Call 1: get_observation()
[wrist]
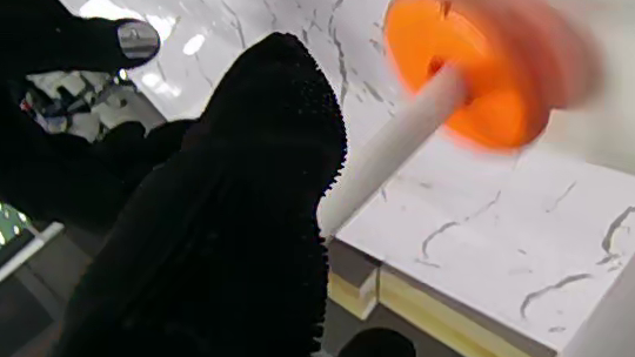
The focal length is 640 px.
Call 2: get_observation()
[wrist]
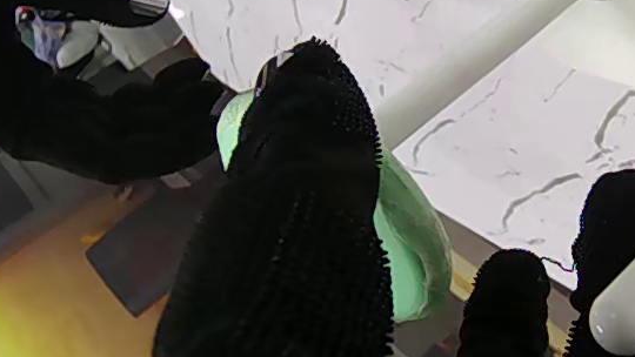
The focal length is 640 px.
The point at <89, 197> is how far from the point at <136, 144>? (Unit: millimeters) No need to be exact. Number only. 845
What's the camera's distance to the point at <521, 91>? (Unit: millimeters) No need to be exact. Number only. 301
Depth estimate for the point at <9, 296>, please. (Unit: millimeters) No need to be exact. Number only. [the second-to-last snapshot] 1284
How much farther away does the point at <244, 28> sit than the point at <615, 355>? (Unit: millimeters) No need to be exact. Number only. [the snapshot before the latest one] 314
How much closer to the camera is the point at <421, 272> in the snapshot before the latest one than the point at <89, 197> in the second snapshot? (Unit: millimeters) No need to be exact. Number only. 577
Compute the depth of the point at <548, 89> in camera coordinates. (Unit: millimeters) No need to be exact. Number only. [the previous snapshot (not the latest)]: 155
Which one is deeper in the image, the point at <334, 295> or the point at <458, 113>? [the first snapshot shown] point at <334, 295>
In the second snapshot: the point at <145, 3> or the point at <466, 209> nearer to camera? point at <145, 3>
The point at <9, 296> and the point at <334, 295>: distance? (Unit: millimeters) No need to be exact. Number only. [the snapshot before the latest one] 703
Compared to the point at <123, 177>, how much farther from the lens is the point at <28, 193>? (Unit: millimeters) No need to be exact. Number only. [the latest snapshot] 869
